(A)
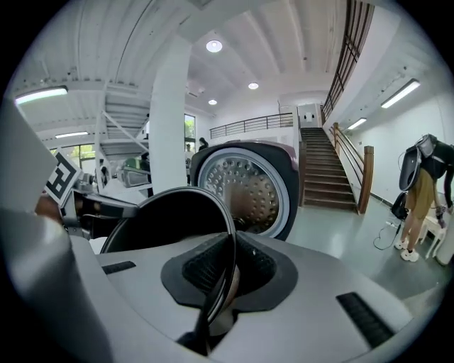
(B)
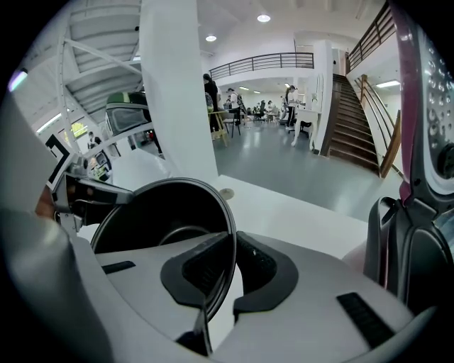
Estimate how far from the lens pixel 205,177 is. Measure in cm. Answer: Approximately 72.6 cm
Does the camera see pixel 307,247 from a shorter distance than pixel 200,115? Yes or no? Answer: Yes
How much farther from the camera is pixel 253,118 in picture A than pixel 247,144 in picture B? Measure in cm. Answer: 303.1 cm
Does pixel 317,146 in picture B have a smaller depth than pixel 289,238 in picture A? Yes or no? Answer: No
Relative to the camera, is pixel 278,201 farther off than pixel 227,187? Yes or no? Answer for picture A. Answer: No
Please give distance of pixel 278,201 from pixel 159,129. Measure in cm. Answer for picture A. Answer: Approximately 92.4 cm
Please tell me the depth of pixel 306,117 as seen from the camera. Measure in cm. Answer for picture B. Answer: Approximately 162.6 cm
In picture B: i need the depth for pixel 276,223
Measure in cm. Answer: Approximately 26.2 cm
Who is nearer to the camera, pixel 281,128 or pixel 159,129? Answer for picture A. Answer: Pixel 159,129
